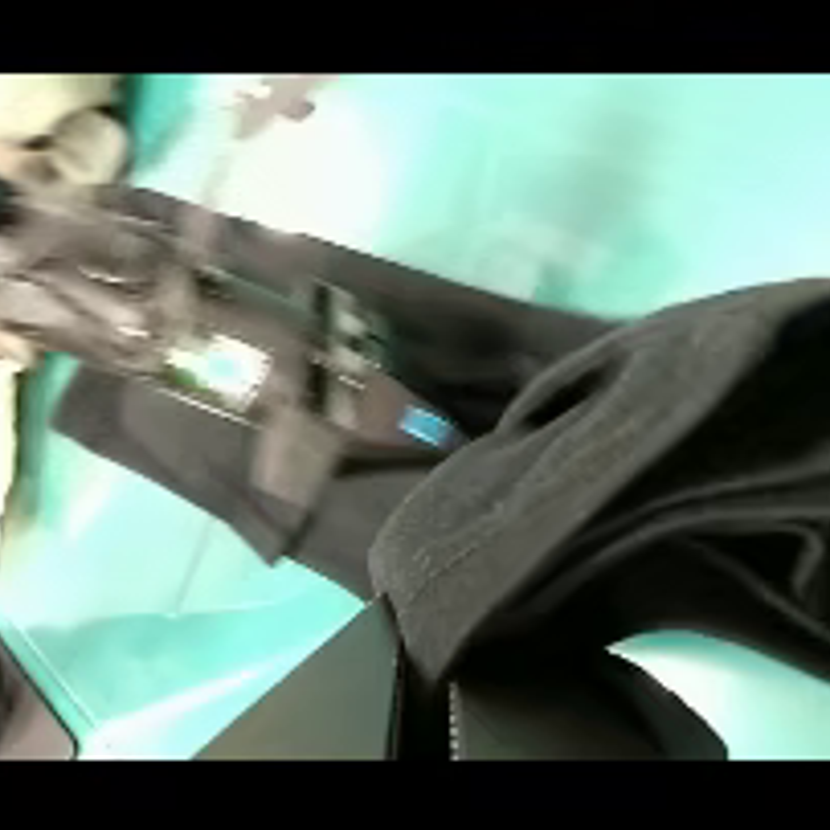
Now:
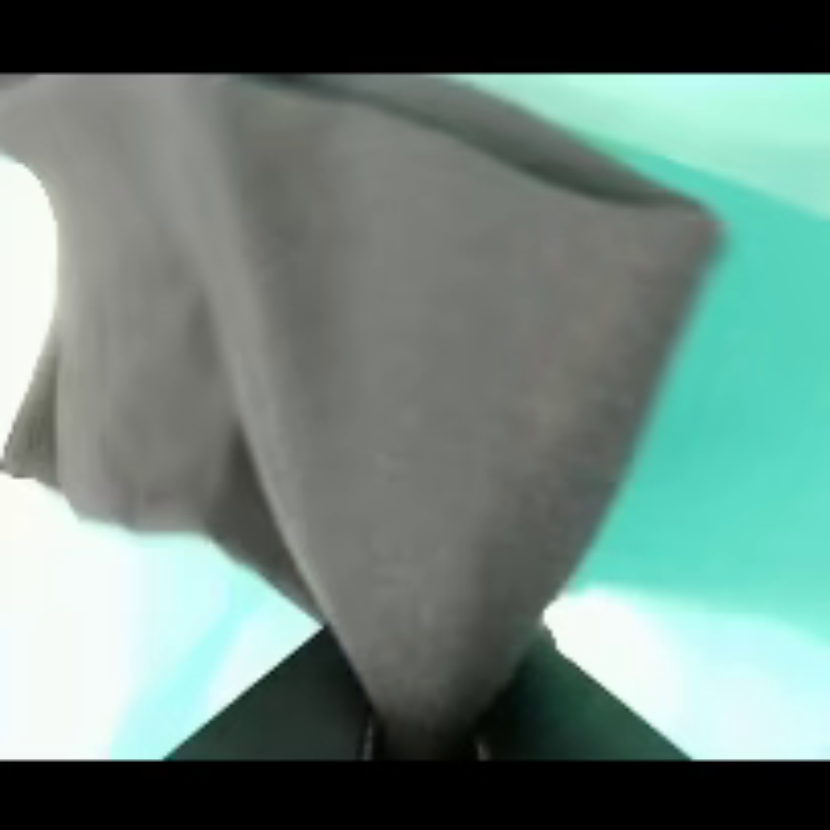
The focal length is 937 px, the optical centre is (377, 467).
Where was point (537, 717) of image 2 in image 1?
on the gripper
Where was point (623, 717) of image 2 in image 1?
on the gripper
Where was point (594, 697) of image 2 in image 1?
on the gripper
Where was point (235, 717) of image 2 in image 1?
on the gripper
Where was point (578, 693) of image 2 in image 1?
on the gripper
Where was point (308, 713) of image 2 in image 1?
on the gripper
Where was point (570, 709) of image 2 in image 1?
on the gripper
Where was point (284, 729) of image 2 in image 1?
on the gripper
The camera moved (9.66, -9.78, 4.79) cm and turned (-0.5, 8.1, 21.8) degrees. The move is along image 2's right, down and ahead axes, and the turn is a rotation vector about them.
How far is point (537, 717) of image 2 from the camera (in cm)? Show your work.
Same point in image 1: it moves with the camera, so can't triangulate
Depth ≈ 11.3 cm
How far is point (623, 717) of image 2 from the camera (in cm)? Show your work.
Same point in image 1: it moves with the camera, so can't triangulate
Depth ≈ 11.0 cm
